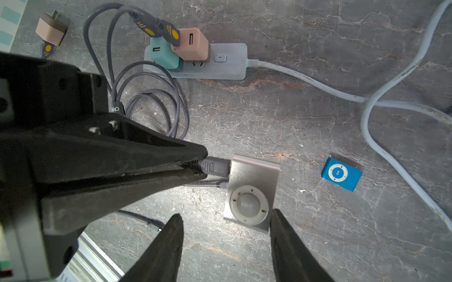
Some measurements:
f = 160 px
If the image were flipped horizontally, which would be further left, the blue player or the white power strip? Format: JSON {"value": "the blue player"}
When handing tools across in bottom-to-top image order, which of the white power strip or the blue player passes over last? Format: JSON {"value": "the white power strip"}
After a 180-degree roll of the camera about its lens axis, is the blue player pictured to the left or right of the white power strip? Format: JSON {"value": "left"}
